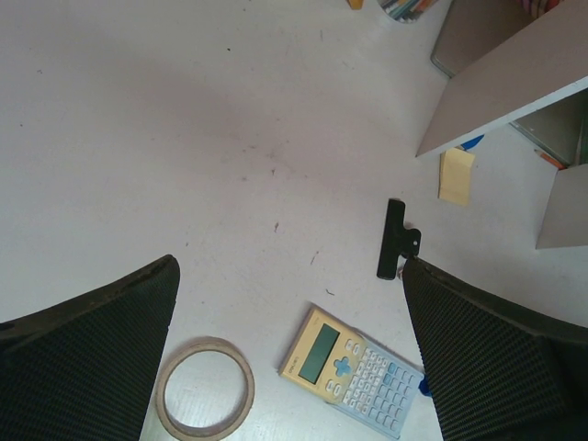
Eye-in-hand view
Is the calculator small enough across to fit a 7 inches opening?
Yes
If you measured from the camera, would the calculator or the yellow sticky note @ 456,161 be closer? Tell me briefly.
The calculator, by the look of it.
